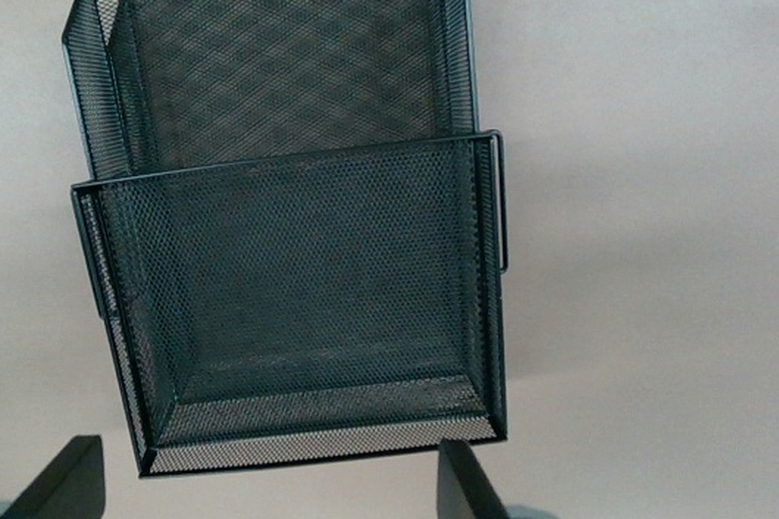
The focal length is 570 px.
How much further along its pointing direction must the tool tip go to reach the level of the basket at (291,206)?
roughly 32.9 centimeters

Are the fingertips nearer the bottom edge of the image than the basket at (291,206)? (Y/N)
Y

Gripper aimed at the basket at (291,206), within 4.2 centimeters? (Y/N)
N

